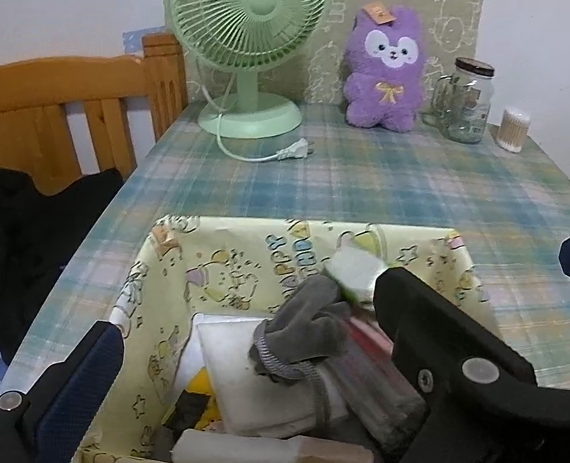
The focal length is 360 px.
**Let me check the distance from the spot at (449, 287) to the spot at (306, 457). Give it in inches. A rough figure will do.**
approx 5 inches

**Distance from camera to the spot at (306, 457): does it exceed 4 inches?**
Yes.

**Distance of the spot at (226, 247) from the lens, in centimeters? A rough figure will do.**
Around 22 centimeters.

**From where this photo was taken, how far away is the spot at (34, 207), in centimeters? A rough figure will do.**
That's 65 centimeters.

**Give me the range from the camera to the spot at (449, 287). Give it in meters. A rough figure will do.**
0.21 meters.

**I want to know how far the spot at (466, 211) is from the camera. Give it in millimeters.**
Roughly 404 millimeters.

